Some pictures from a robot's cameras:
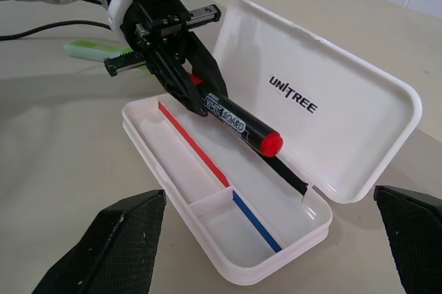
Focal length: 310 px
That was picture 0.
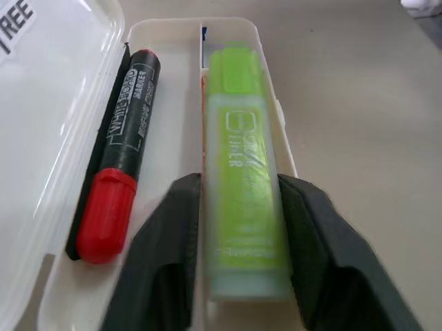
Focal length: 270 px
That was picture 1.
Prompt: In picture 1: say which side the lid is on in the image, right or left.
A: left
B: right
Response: A

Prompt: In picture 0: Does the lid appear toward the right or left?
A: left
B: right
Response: B

